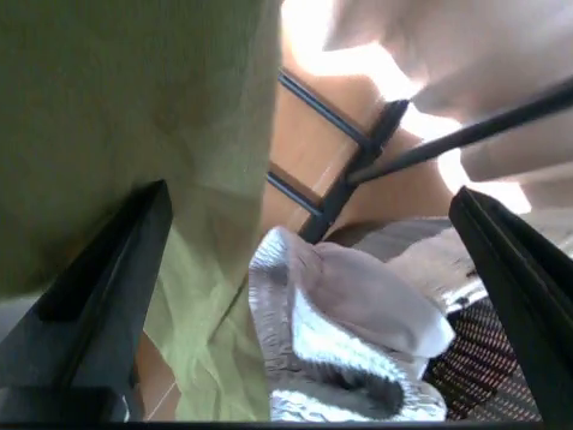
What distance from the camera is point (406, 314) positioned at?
0.830 feet

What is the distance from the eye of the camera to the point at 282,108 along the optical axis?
66.8 cm

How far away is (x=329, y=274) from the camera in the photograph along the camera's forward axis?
310 mm

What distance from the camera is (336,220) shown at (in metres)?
0.70

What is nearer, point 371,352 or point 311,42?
point 371,352

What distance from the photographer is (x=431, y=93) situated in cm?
67.4

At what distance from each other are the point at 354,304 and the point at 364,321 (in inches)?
0.67

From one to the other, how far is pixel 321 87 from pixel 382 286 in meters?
0.49

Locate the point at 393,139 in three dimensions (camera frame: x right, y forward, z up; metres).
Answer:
(0.195, 0.702, 0.136)

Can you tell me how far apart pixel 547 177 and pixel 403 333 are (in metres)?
0.45

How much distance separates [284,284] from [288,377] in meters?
0.07

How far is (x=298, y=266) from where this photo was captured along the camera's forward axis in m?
0.28

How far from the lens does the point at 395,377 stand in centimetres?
21.3

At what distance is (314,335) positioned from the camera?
24.3cm

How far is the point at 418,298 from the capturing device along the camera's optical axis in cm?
25.7

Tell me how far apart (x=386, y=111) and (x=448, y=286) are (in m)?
0.49

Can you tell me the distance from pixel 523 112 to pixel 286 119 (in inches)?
16.13

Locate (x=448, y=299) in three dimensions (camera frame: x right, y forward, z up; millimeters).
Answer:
(112, 266, -58)

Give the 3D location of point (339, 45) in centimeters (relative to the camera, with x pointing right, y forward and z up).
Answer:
(9.4, 67.5, 29.7)

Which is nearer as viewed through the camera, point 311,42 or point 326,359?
point 326,359
